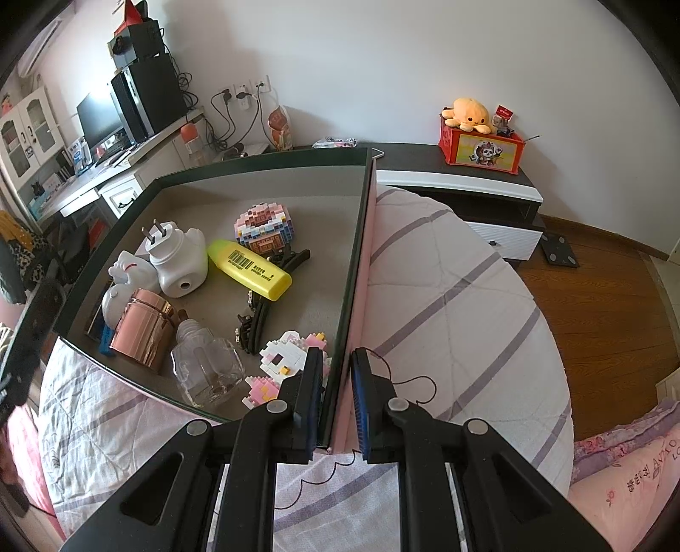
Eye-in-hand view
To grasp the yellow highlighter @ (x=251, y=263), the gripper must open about 1 in.
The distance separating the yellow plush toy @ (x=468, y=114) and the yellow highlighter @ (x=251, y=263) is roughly 38 in.
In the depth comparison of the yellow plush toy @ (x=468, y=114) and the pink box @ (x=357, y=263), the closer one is the pink box.
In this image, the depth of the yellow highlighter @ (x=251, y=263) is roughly 7 in.
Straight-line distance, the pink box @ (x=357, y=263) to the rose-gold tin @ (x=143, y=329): 6 in.
